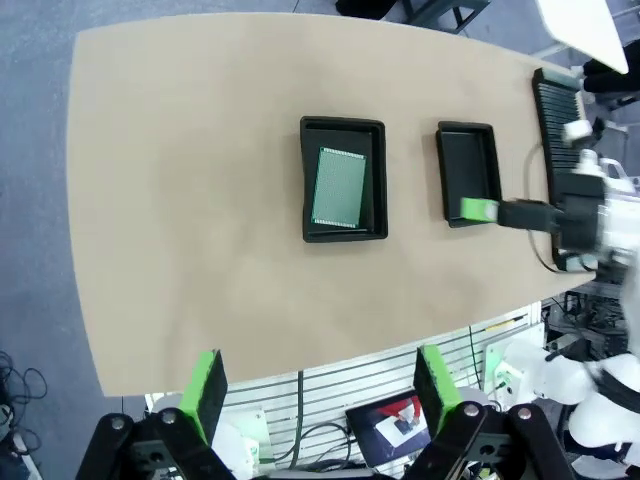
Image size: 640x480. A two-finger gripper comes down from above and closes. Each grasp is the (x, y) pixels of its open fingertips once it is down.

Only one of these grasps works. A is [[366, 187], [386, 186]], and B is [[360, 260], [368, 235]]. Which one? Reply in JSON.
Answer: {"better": "A", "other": "off_balance"}

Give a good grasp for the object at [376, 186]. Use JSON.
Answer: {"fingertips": [[343, 112], [349, 138]]}

